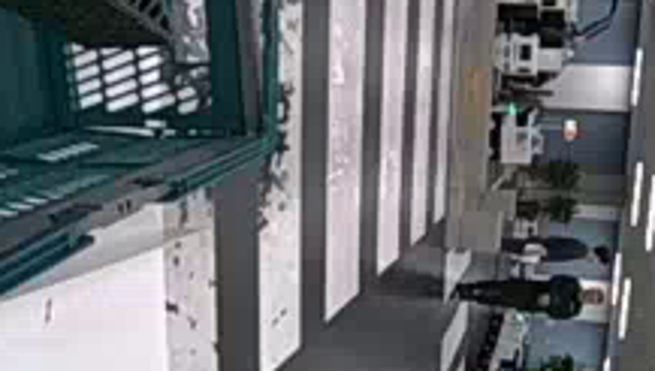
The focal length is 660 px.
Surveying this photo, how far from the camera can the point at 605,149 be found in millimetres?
13007

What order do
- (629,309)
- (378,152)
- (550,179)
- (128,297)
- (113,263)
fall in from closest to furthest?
1. (113,263)
2. (128,297)
3. (378,152)
4. (629,309)
5. (550,179)

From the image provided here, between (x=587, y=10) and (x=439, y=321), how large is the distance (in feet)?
29.487

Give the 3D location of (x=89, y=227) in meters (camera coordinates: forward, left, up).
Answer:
(0.286, 0.097, -0.018)

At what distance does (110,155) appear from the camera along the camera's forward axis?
40.9cm

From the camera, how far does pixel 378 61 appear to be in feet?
12.699

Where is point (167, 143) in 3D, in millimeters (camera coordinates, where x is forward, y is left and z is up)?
(444, 101, 26)

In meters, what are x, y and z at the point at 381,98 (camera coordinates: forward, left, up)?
(3.965, -0.338, 0.521)

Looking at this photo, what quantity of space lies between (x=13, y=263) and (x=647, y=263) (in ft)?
35.860

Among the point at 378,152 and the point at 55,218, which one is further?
the point at 378,152

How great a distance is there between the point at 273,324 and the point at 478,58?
205.04 inches

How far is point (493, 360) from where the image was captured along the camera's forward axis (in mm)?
9607

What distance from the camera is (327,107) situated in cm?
314.4

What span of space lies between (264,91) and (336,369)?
3.286m

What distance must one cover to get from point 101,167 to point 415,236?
4877mm

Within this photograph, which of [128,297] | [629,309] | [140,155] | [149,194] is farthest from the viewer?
[629,309]

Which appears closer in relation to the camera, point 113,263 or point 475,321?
point 113,263

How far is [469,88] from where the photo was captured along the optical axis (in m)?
6.932

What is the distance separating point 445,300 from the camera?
6.878m

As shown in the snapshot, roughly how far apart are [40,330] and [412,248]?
4.675 m

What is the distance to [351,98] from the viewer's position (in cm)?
344.3

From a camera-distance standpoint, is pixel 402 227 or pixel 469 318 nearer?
pixel 402 227

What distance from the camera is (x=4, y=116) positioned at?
0.442 meters
